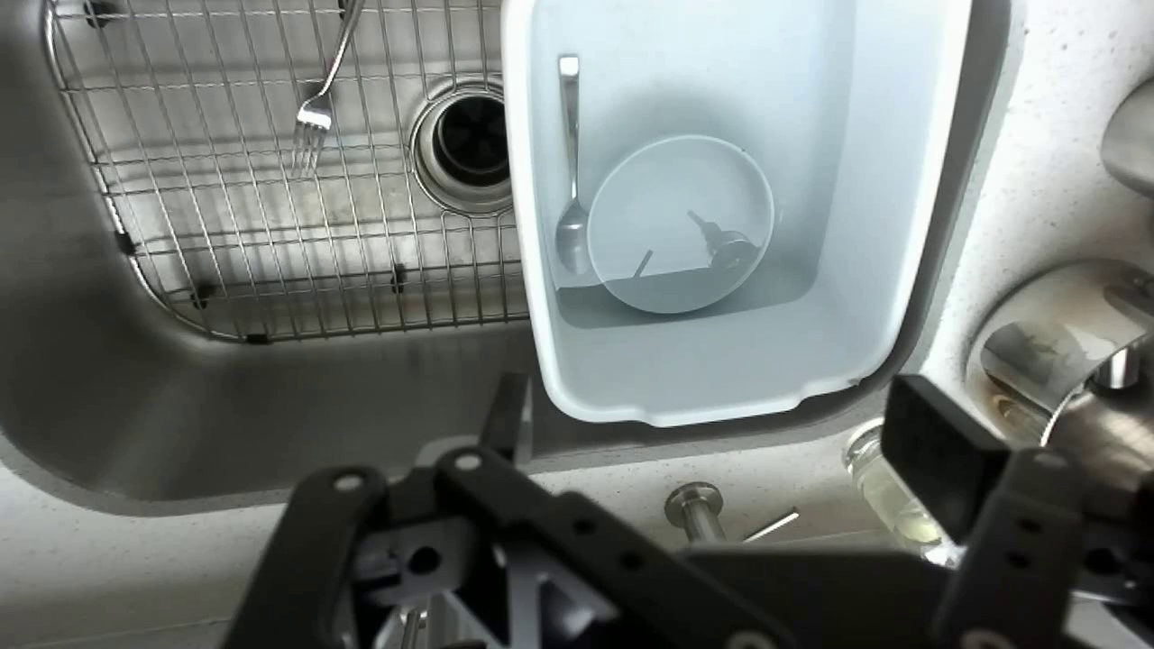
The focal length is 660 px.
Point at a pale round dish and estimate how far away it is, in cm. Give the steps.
Position in the image: (681, 226)
Endpoints: (587, 224), (773, 224)
Span in the image = 773 - 587 = 186 px
True span ≈ 16.7 cm
Distance from the camera = focal length × true span / span in the image = 660 × 16.7 / 186 = 59.3 cm
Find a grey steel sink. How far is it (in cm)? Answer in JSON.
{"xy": [288, 406], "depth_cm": 61.1}
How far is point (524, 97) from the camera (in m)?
0.375
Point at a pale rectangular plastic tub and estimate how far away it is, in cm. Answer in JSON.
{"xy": [703, 361], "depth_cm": 55.1}
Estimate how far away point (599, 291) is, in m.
0.622
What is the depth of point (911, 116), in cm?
43.5
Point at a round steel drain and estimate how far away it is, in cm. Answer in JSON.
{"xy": [471, 139], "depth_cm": 63.1}
